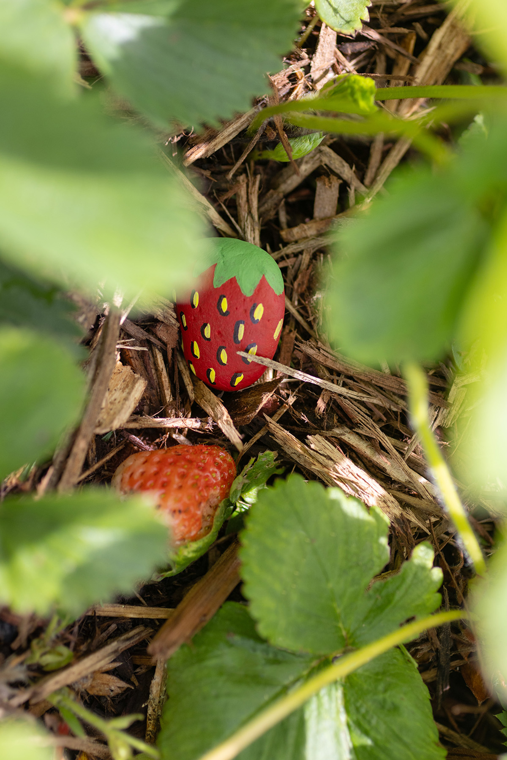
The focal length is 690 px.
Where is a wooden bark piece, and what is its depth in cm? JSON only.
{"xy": [198, 605], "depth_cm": 20.3}
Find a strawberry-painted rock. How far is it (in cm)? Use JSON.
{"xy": [232, 314], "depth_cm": 22.7}
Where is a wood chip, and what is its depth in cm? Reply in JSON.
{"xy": [93, 400], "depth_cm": 19.5}
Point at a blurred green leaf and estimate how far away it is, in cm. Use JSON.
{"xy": [404, 270], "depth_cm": 14.4}
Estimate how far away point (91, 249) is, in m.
0.13
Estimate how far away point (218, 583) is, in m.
0.21
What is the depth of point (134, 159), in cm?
13.5
